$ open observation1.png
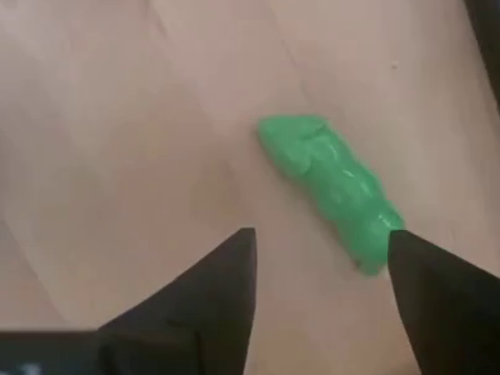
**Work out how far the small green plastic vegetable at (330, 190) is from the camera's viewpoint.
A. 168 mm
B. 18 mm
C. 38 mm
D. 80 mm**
A

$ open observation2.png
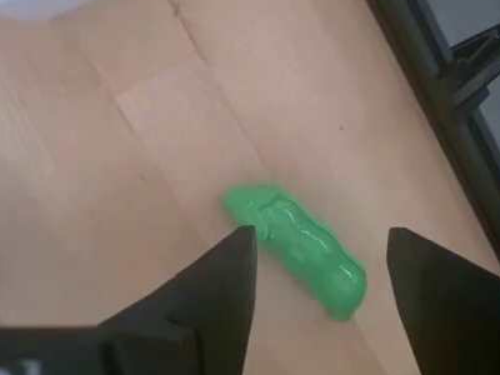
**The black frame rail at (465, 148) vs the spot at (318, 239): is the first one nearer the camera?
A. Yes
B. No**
B

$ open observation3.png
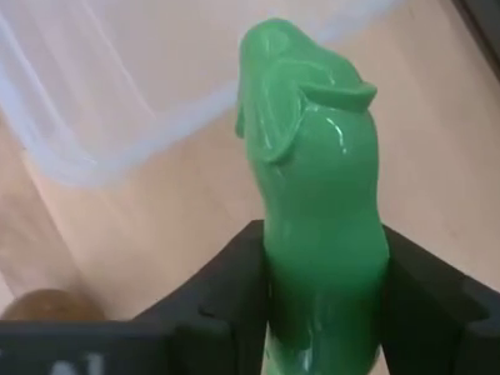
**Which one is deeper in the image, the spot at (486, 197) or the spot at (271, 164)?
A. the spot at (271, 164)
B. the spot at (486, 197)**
B

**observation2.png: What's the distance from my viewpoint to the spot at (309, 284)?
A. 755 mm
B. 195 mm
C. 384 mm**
B

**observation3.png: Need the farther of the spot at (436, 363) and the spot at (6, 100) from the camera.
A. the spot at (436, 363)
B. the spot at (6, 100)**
B

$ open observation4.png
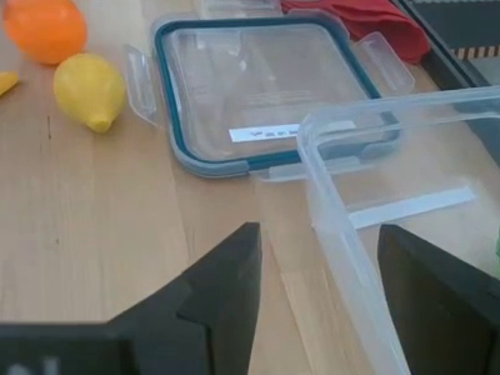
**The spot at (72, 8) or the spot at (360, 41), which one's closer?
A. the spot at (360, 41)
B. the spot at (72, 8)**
B

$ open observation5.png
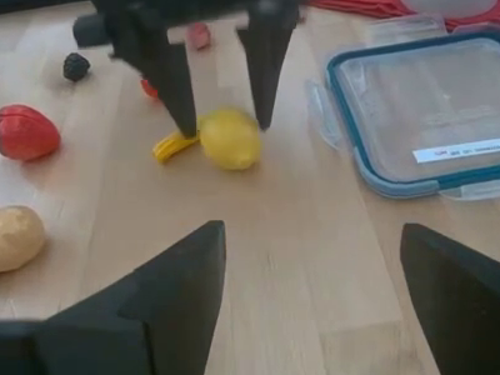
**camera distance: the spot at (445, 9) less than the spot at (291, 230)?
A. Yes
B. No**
B

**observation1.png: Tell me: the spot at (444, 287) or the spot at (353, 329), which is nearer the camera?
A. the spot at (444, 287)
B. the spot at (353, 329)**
A

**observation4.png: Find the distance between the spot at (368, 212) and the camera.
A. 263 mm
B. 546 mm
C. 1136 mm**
A

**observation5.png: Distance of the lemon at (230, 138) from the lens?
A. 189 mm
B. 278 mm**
B

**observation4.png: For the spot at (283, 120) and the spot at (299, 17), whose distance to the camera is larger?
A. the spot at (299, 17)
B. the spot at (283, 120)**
A

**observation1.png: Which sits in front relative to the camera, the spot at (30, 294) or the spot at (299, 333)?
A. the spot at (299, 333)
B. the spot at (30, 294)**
B

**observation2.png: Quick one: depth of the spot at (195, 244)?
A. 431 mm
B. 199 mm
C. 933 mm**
B

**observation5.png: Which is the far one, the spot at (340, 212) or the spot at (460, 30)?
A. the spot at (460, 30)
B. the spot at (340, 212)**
A

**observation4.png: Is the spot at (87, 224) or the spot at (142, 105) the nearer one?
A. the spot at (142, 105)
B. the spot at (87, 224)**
B

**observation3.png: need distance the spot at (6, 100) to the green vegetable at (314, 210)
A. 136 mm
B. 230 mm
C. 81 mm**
B

